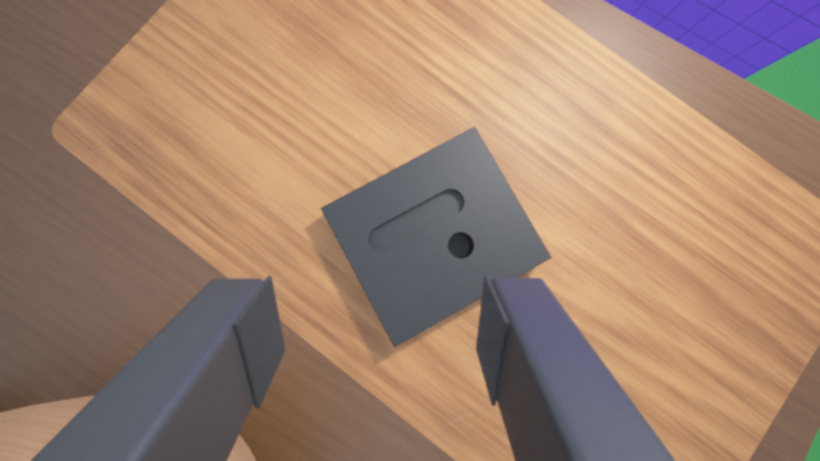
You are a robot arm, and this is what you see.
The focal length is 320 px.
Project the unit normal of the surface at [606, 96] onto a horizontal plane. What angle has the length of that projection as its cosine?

About 90 deg.

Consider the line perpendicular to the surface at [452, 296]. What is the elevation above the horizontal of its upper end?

About 90 deg.

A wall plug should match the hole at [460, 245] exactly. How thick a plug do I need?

About 1.8 centimetres.

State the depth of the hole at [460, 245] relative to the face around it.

About 1.6 centimetres.

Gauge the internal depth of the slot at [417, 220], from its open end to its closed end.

About 0.4 centimetres.

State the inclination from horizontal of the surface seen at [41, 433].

About 86 deg.

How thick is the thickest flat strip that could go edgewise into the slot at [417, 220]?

About 1.8 centimetres.

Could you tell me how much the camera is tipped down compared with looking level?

About 84 deg.

